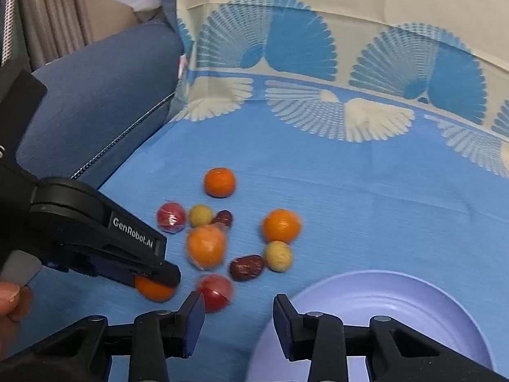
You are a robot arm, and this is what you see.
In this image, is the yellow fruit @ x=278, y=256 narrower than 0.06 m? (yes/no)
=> yes
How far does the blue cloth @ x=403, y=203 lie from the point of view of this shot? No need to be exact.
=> 0.33 m
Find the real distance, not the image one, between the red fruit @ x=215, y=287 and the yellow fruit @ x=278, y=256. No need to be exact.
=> 0.06 m
